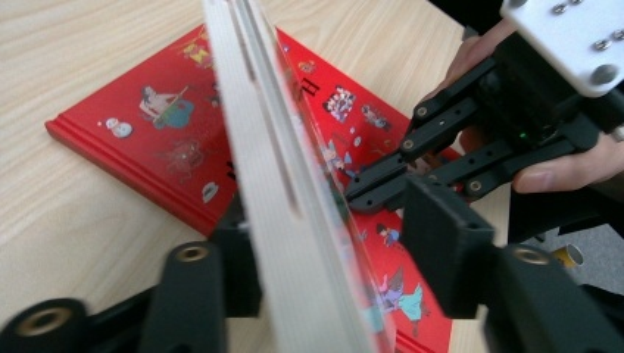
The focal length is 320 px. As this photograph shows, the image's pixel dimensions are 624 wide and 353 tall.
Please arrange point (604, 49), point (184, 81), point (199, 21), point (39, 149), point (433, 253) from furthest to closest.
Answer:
point (199, 21), point (184, 81), point (39, 149), point (604, 49), point (433, 253)

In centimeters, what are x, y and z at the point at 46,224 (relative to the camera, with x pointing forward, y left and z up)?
(14.5, 12.1, -2.2)

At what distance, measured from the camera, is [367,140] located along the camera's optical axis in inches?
9.43

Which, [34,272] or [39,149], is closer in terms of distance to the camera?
[34,272]

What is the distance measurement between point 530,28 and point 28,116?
0.247m

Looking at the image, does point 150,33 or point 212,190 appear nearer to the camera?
point 212,190

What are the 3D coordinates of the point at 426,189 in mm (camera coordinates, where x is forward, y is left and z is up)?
(88, -32, -4)

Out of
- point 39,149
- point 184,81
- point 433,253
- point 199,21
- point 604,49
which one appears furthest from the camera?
point 199,21

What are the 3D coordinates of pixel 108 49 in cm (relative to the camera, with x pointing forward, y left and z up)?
(20.6, 13.2, 8.3)

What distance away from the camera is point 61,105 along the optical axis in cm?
17.5

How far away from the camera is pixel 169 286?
0.057 metres

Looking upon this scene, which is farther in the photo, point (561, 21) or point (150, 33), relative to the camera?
point (150, 33)

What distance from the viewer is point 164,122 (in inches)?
7.15

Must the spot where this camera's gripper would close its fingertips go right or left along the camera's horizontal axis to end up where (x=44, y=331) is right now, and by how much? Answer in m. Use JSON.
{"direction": "left", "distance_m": 0.051}

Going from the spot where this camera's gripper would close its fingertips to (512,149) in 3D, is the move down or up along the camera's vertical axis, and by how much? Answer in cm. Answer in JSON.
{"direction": "up", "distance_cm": 2.1}

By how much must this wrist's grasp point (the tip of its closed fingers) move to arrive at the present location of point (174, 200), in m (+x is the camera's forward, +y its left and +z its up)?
(0.051, 0.081, -0.006)

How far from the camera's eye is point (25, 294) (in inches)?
5.15

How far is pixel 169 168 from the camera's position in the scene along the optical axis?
0.170 metres

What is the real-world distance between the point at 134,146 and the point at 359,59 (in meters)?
0.221

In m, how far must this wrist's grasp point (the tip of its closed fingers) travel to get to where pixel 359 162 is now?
0.116

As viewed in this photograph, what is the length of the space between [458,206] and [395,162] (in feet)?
0.361

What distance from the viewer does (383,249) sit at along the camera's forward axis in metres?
0.197

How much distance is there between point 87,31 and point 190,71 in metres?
0.072

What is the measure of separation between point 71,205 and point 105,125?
1.73 inches

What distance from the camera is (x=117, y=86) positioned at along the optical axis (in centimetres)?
18.2

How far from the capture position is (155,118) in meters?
0.181

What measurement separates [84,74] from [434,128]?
21.2 cm
